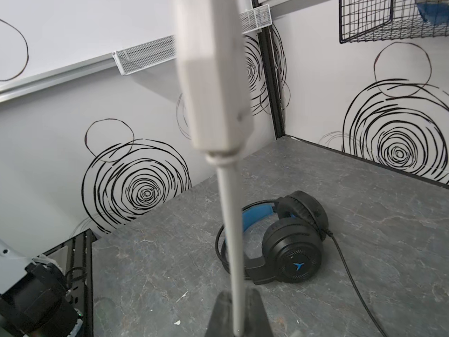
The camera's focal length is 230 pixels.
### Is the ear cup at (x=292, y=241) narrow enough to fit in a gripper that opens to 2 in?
No

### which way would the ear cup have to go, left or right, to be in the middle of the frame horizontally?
left

